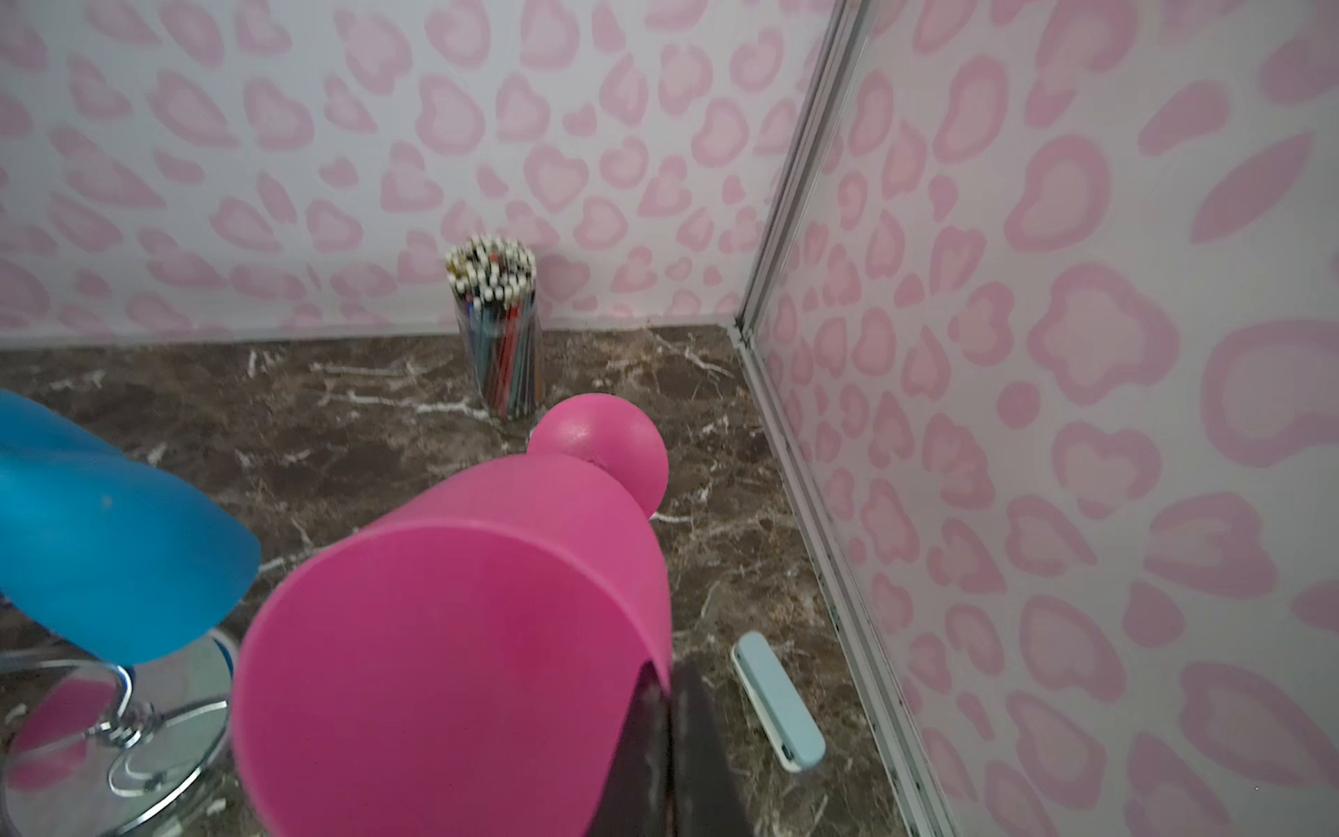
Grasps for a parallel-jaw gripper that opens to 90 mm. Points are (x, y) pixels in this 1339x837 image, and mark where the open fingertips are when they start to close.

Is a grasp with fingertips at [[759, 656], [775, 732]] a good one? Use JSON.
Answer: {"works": false, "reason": "too_narrow"}

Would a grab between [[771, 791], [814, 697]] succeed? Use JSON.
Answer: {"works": true}

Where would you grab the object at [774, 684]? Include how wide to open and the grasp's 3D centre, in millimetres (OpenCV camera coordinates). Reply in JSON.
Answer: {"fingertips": [[743, 721], [799, 684]], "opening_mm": 63, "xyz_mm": [96, 238, 423]}

